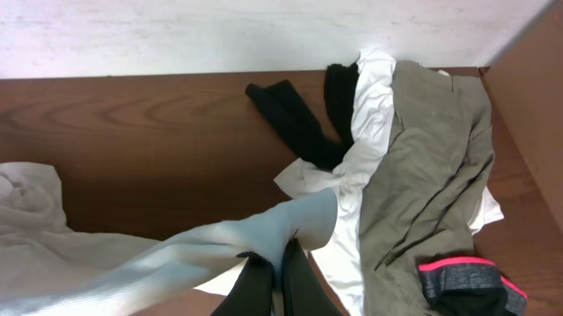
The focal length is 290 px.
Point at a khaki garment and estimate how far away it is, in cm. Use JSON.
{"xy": [423, 191], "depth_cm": 49.5}
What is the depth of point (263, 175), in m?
0.56
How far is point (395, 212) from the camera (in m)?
0.49
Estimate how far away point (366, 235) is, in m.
0.49
